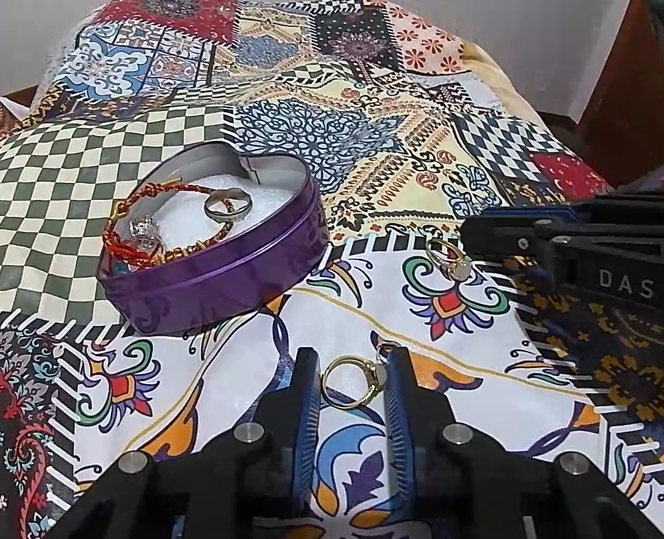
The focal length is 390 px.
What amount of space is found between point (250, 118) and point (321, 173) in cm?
7.8

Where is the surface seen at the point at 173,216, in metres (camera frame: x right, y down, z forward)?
(-0.074, -0.024, 0.169)

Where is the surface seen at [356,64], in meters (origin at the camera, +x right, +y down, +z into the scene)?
(0.027, -0.248, 0.421)

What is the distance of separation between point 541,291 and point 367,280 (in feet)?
0.275

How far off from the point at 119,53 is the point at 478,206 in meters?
0.487

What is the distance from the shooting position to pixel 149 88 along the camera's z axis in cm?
38.7

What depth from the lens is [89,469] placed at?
10.8cm

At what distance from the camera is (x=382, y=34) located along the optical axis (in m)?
0.606

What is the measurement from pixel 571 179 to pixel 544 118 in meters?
2.016

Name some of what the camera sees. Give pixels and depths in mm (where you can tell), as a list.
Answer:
- purple tin [223, 267]: 137 mm
- gold ring [347, 383]

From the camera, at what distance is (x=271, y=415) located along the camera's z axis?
90mm

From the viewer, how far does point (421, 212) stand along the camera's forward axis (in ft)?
0.623

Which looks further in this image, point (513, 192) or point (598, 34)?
point (598, 34)

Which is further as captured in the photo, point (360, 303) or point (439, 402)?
point (360, 303)

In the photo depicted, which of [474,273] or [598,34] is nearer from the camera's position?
[474,273]

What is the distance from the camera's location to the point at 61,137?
21.8cm

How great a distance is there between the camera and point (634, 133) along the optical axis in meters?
1.371

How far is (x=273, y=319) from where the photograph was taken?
5.63 inches
